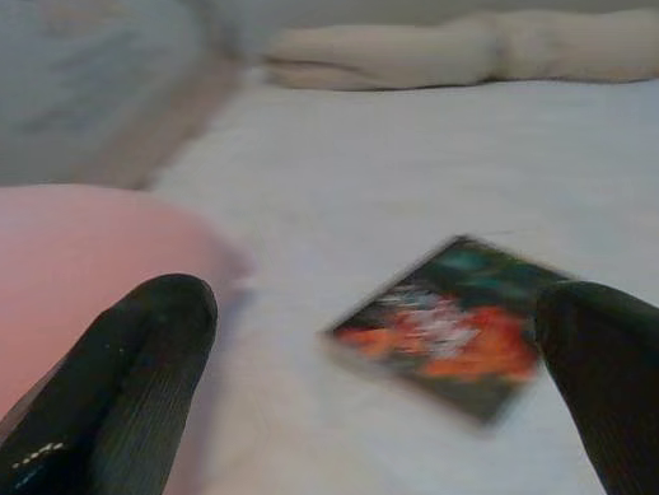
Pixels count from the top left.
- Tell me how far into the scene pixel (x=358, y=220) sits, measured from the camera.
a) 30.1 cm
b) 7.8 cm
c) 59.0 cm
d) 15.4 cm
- c
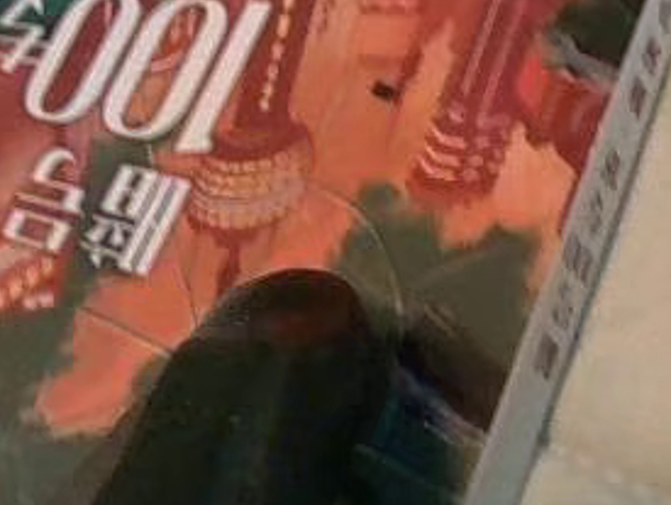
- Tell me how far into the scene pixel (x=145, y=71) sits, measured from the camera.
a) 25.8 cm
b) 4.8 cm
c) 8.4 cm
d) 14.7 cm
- d
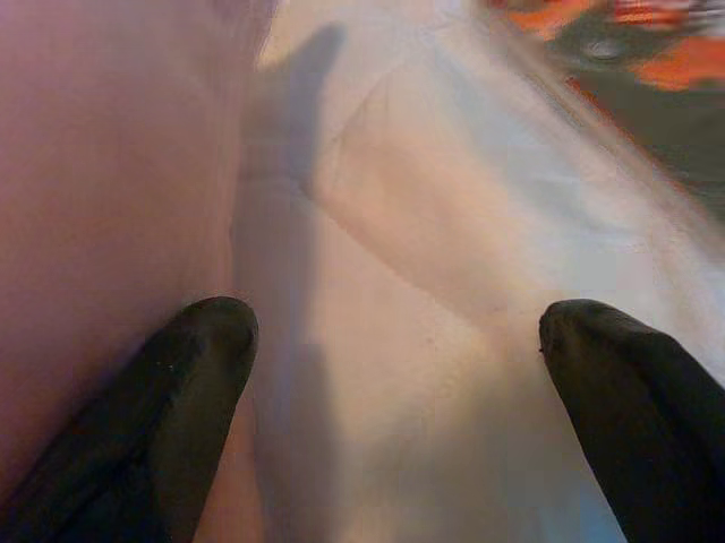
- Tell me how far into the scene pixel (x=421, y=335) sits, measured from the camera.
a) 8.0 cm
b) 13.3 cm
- b
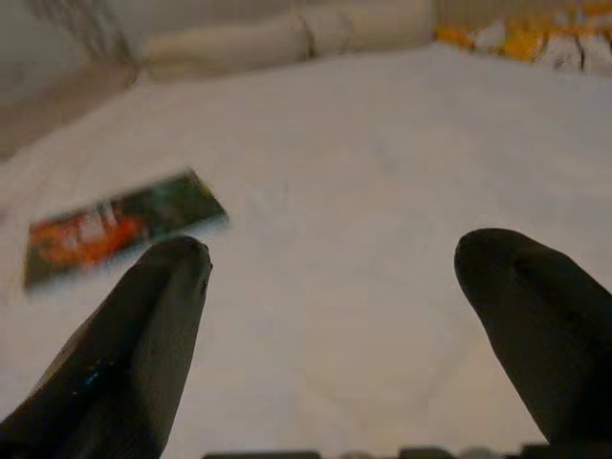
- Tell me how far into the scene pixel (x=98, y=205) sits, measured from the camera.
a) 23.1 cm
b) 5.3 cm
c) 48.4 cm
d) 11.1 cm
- c
